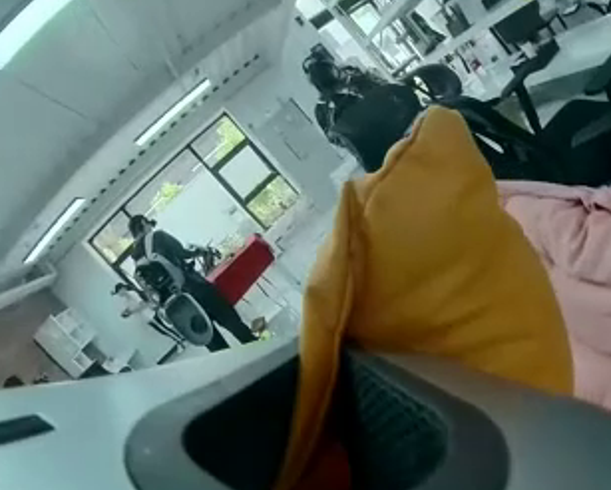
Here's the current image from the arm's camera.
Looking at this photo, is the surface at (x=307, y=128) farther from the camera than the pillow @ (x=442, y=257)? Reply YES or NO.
YES

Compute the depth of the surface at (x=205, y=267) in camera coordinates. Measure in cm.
Close to 359.1 cm.

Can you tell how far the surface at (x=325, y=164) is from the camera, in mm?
4615 mm or so.

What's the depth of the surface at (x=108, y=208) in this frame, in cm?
457.0 cm, roughly.

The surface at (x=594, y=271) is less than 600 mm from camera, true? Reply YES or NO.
YES

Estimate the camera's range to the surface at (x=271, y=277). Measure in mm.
4073 mm from the camera.

